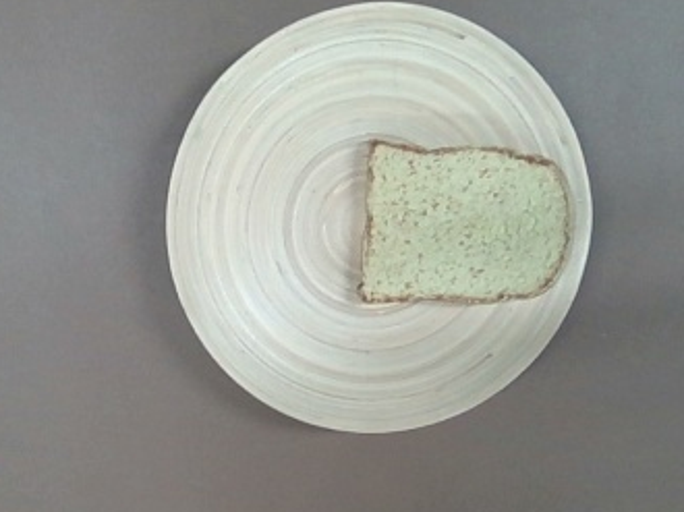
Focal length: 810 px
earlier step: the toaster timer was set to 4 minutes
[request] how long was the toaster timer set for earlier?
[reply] the toaster timer was set to 4 minutes.
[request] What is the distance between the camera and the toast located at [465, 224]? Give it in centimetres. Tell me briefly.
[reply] Depth: 59.0 cm.
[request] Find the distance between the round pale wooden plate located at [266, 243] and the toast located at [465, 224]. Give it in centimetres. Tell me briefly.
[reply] 14.3 cm or so.
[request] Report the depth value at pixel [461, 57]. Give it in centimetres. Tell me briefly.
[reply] 58.5 cm or so.
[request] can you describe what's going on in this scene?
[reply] a single slice of bread with a brown crust is sitting on a pale plate with ring patterns. it's off to the right side of the plate, and the plate is on a plain greyish surface.
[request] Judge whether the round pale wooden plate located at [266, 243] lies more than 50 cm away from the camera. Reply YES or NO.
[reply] YES
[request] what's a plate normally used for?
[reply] serving or holding food
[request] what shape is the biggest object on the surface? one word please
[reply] round
